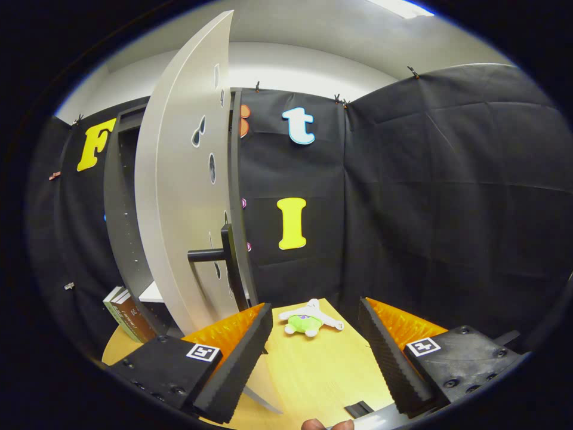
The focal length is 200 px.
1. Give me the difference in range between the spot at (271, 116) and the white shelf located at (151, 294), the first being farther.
About 46.7cm.
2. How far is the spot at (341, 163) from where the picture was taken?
About 106.8cm.
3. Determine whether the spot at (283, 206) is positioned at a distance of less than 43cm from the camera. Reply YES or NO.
NO.
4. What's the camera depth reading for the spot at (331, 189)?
About 107.4cm.
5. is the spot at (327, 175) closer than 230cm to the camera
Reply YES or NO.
YES.
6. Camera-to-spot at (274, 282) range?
About 106.5cm.
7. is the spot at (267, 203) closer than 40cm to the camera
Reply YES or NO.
NO.
